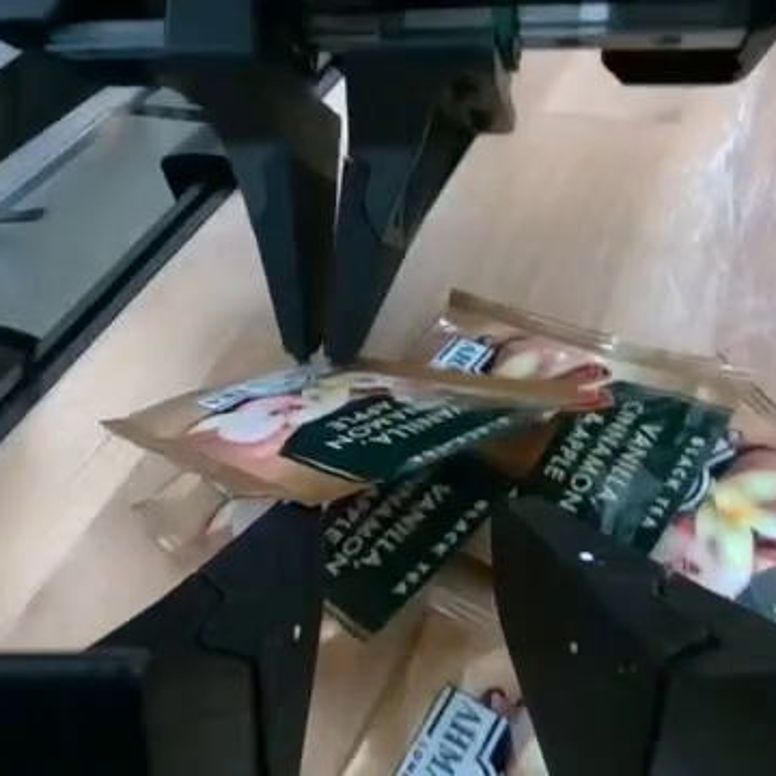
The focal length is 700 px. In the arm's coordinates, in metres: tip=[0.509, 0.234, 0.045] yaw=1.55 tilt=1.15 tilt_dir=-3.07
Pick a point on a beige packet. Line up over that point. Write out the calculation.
Beige packet: at (300, 434)
Spot straight below the gripper: (429, 609)
Gap right in the image ≈ -0.021 m
Gap up in the image ≈ 0.028 m
Image right, in the arm's axes = (cos(yaw), sin(yaw)) = (cos(1.55), sin(1.55)) = (0.021, 1.000)
Image up, in the arm's axes = (-sin(yaw), cos(yaw)) = (-1.000, 0.021)
Move = gap right × image right + gap up × image up = -0.021 × (0.021, 1.000) + 0.028 × (-1.000, 0.021) = (-0.028, -0.020) m
Goal = tip + move = (0.509, 0.234) + (-0.028, -0.020) = (0.481, 0.214) m
Distance to move = √((-0.028)² + (-0.020)²) = 0.034 m
Lined up before the move (within 0.02 m)? 0.034 ≥ 0.02, so no
